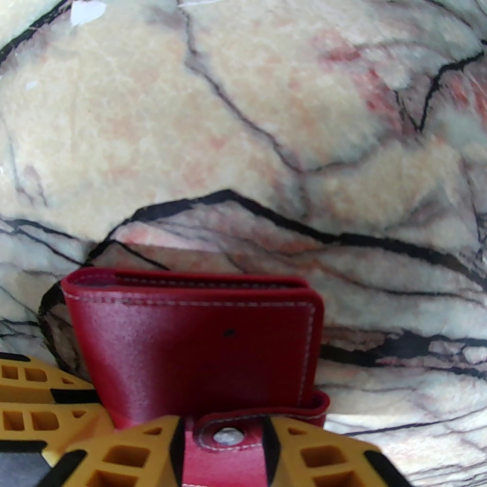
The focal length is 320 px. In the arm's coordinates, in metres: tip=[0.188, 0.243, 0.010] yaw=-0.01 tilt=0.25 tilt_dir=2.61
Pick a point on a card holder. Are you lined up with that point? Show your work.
Card holder: pixel (194, 345)
Going straight down, the gripper lands at: (235, 404)
Gap right in the image ≈ -0.010 m
Gap up in the image ≈ 0.024 m
Image right, in the arm's axes = (cos(yaw), sin(yaw)) = (cos(-0.01), sin(-0.01)) = (1.000, -0.010)
Image up, in the arm's axes = (-sin(yaw), cos(yaw)) = (0.010, 1.000)
Move = gap right × image right + gap up × image up = -0.010 × (1.000, -0.010) + 0.024 × (0.010, 1.000) = (-0.010, 0.024) m
New position = tip + move = (0.188, 0.243) + (-0.010, 0.024) = (0.178, 0.267) m
Distance to move = √((-0.010)² + 0.024²) = 0.026 m
Lined up (within 0.02 m)? 0.026 ≥ 0.02, so no
